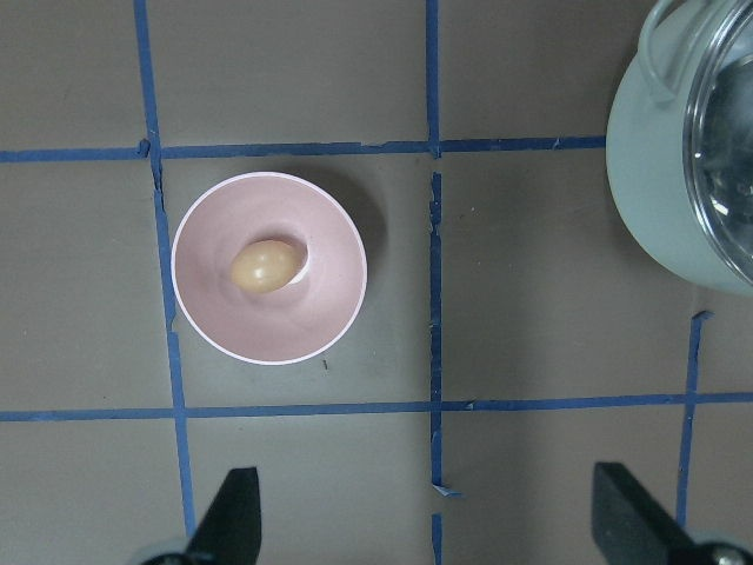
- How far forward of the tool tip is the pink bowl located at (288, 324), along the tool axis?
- 30.7 centimeters.
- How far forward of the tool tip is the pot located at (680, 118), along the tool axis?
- 20.2 centimeters.
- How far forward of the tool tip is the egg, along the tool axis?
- 29.1 centimeters.
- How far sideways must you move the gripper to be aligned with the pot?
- Right: 18.0 centimeters.
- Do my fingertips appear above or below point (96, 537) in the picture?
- Above.
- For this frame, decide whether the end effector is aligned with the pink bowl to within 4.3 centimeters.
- No.
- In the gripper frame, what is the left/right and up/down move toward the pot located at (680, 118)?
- Right: 18.0 centimeters; up: 14.3 centimeters.
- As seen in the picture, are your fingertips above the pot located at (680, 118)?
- No.
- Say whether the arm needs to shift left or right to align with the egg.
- Left.
